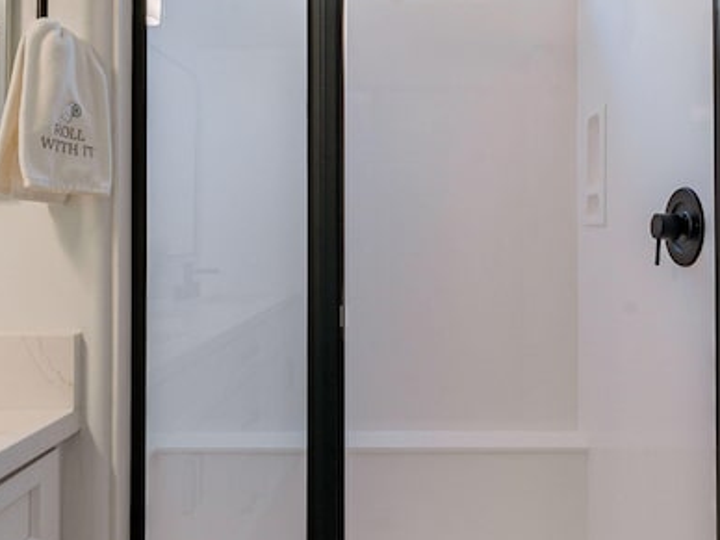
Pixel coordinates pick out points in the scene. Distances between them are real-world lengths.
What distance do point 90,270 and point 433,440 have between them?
1.52 meters

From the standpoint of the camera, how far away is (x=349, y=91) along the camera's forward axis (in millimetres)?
2322

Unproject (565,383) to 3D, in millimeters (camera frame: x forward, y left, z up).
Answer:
(2351, -809, -442)

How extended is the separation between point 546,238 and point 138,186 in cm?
159

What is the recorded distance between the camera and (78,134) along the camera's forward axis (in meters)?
1.14

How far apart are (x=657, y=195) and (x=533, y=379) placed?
41.9 inches

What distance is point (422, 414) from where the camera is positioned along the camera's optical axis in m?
2.42

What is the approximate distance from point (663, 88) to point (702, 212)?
16.0 inches

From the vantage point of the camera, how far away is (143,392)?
128 centimetres

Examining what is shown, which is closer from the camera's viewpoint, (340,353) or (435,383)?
(340,353)

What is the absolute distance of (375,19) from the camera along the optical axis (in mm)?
2293

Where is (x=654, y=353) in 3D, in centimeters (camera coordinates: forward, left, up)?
(157, -78, -22)

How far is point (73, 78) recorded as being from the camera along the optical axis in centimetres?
112

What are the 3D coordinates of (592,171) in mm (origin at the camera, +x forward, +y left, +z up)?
(2108, -843, 356)

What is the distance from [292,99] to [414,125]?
42.5 inches

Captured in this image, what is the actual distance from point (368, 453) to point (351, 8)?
1705 mm

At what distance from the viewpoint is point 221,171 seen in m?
1.36

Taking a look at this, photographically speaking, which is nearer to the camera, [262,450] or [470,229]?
[262,450]

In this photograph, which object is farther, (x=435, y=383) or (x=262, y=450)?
(x=435, y=383)

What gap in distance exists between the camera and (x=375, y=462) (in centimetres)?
232

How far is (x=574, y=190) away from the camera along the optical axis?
2288 mm
